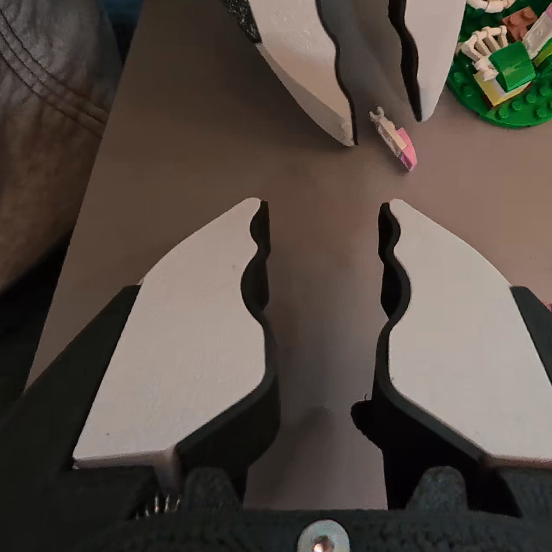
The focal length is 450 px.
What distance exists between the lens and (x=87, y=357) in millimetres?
84

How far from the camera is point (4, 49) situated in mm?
209

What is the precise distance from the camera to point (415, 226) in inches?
4.26

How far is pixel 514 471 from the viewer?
6.1 cm

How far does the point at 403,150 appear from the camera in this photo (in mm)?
175

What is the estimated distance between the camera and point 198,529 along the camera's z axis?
5.6 cm

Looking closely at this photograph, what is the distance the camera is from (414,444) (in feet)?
0.234

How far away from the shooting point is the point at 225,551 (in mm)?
54

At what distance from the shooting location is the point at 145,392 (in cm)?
7.7
